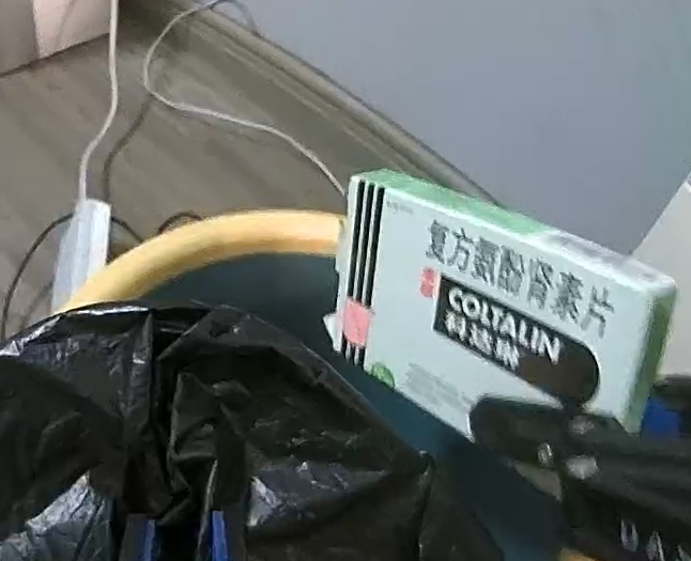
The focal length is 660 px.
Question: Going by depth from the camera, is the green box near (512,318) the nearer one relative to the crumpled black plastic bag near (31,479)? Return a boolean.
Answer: False

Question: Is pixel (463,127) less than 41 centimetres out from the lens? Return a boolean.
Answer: False

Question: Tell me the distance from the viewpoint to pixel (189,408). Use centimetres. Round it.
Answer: It's 13 centimetres away.

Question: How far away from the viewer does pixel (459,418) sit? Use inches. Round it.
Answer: It's 8 inches away.

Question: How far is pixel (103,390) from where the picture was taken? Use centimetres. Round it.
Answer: Its depth is about 13 centimetres.

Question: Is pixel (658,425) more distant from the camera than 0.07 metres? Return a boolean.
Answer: True

